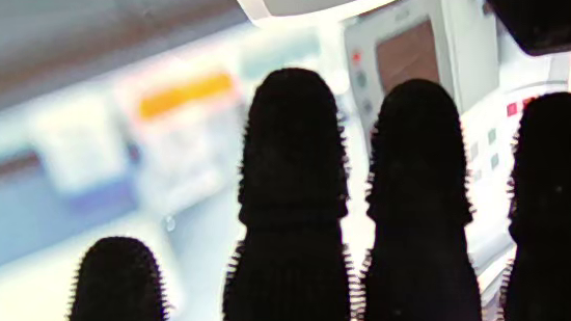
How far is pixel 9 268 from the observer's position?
1.931ft

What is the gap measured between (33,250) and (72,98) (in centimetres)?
15.2

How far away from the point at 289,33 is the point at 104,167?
28.7 centimetres

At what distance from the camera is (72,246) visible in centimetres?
62.0

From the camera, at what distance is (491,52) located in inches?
46.34

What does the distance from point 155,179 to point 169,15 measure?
17.5 centimetres

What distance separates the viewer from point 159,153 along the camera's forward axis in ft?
2.169

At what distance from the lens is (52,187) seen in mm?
602

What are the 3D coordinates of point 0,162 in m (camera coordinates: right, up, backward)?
(-0.251, -0.005, -0.575)

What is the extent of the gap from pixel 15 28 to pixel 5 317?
0.879ft

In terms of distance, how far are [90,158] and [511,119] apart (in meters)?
0.978

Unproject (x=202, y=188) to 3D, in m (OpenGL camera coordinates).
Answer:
(-0.091, -0.035, -0.698)

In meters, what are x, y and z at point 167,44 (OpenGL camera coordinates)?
(-0.119, 0.121, -0.653)

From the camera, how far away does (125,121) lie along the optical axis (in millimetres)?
636

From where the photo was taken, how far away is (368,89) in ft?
2.910

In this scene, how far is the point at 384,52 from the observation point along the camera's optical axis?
2.986ft

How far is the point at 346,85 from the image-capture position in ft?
2.788
